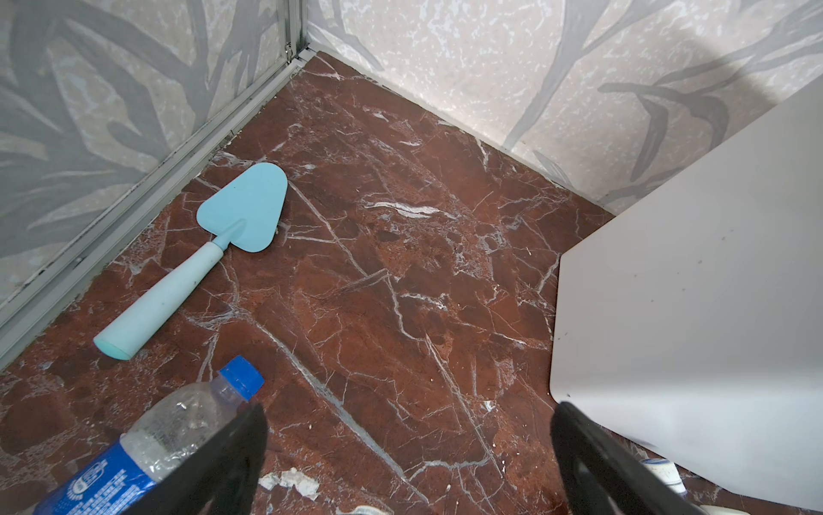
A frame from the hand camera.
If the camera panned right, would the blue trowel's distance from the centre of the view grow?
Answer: Yes
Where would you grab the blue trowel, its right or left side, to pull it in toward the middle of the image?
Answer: Right
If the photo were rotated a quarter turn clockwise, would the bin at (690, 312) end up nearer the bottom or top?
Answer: Bottom
